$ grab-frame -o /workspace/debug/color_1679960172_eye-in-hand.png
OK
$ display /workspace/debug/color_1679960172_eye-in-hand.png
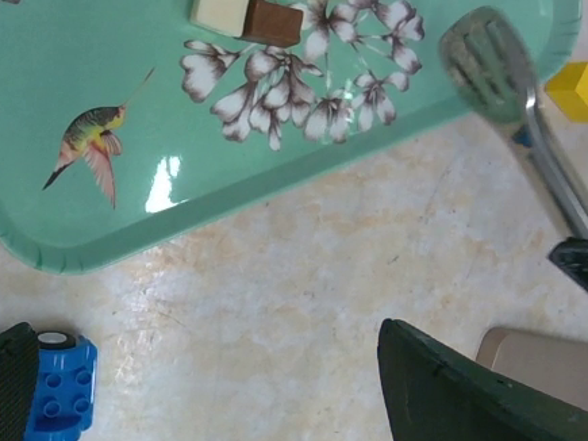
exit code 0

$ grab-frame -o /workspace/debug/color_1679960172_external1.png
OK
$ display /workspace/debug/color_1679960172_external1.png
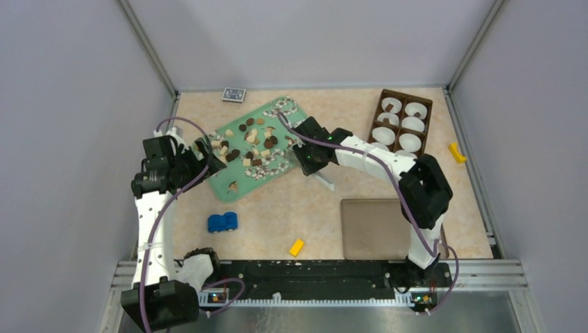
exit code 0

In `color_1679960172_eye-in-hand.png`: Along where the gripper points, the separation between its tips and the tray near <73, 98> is 17.0 cm.
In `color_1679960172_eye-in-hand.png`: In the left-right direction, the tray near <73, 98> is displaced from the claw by 6.8 cm left.
